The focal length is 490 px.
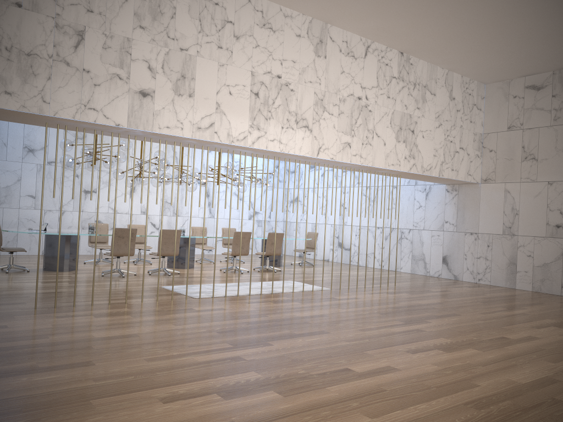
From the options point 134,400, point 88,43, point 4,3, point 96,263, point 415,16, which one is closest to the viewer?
point 134,400

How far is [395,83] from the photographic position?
33.4ft

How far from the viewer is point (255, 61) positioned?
317 inches

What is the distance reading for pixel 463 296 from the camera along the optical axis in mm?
9609

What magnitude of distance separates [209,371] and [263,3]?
246 inches

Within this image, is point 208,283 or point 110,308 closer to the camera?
point 110,308

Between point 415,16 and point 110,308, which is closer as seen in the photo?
point 110,308

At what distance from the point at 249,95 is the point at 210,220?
9.15 meters

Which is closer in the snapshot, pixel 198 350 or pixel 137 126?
pixel 198 350

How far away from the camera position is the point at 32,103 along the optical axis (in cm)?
606

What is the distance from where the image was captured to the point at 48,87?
6.16 meters

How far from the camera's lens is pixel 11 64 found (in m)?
5.91

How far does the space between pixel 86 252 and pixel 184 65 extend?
8.79 m

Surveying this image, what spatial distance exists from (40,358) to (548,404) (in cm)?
427

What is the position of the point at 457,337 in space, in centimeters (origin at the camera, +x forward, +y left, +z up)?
(601, -217, -156)

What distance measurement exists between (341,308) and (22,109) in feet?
17.1

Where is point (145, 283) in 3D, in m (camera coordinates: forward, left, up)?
(9.20, 2.56, -1.36)

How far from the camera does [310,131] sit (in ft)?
28.9

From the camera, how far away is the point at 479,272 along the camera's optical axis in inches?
478

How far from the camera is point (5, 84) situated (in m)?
5.87

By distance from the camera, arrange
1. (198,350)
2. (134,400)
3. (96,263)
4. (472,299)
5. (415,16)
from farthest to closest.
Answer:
(96,263)
(472,299)
(415,16)
(198,350)
(134,400)

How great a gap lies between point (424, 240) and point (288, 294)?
6.14m

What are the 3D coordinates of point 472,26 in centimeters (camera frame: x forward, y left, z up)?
(879, -344, 333)
